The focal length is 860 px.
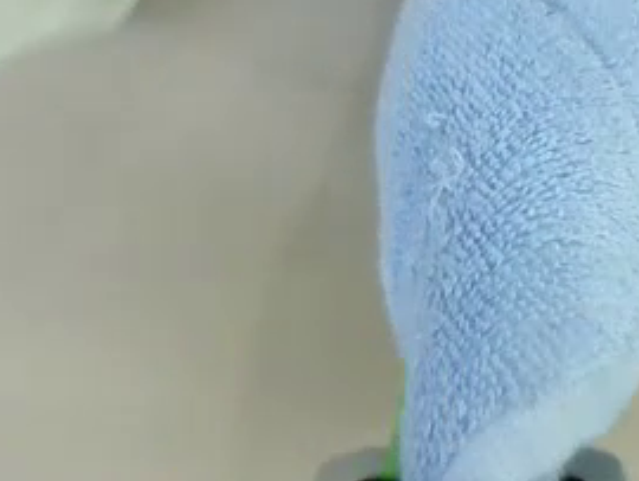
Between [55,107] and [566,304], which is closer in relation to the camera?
[566,304]

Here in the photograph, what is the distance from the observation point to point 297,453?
1.230ft

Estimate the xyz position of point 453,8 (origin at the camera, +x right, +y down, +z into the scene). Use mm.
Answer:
(19, -33, 118)

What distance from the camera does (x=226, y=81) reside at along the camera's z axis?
307mm

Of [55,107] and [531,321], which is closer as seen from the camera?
[531,321]

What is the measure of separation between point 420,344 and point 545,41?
44 millimetres

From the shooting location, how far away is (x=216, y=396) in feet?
1.21

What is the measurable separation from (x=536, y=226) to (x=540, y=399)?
2.1 centimetres

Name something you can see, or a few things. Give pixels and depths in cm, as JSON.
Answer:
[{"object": "blue towel", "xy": [576, 157], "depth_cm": 10.5}]

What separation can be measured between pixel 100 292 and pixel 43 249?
30 millimetres

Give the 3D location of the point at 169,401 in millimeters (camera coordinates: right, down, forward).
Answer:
(-68, 72, 376)

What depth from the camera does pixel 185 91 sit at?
312 mm

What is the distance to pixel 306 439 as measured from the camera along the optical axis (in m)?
0.37

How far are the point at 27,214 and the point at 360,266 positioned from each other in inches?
5.62

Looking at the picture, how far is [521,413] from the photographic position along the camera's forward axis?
0.10 m

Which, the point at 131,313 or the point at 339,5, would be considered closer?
the point at 339,5

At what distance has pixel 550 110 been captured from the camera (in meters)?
0.11

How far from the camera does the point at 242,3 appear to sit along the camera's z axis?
293mm
